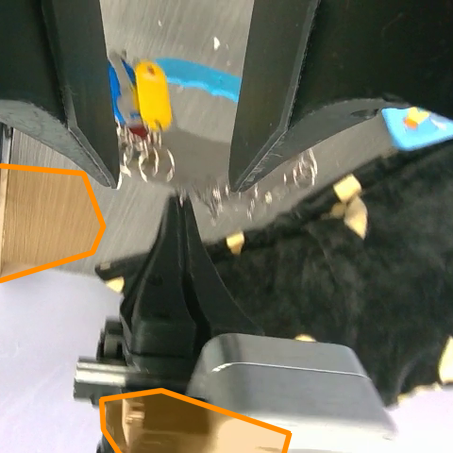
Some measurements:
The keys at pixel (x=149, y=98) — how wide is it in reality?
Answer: Approximately 2.1 cm.
